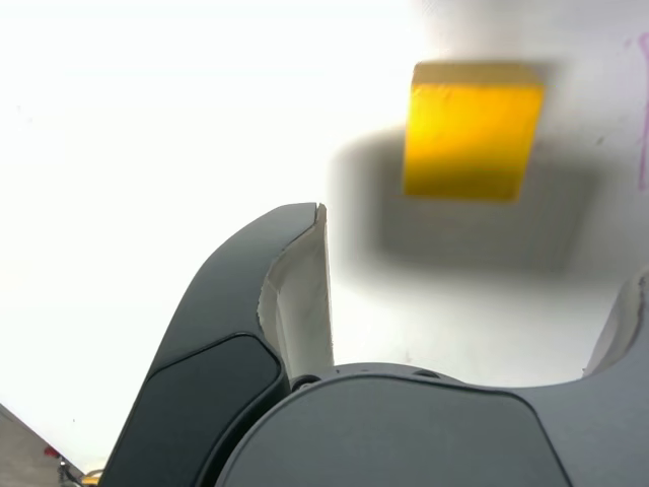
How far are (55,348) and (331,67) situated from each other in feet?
1.10

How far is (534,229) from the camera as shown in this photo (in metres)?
0.19

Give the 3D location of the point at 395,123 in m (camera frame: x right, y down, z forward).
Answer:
(0.032, -0.053, 0.172)

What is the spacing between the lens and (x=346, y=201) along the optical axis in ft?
0.65

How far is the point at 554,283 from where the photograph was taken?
0.20 m

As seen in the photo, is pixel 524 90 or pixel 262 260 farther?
pixel 524 90

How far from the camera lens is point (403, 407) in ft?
0.18

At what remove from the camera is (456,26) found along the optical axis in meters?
0.15

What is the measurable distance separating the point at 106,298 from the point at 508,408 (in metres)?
0.29

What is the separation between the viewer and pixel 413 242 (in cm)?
20.5

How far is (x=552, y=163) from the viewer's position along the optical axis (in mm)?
167

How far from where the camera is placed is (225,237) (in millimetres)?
227

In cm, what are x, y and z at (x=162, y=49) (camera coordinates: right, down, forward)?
(-7.0, -8.7, 17.4)

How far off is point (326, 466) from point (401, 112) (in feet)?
0.49

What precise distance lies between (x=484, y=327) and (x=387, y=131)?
128 mm

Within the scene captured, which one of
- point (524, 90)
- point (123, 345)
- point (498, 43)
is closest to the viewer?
point (524, 90)

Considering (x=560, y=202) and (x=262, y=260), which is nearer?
(x=262, y=260)

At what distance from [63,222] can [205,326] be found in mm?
225

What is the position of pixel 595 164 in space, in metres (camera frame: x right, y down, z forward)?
(0.115, -0.033, 0.164)

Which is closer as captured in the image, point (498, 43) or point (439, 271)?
point (498, 43)

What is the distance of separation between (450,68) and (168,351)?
13.9 cm

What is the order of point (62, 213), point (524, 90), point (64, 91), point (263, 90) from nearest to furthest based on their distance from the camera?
point (524, 90) < point (263, 90) < point (64, 91) < point (62, 213)

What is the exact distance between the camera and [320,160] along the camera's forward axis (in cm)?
18.9
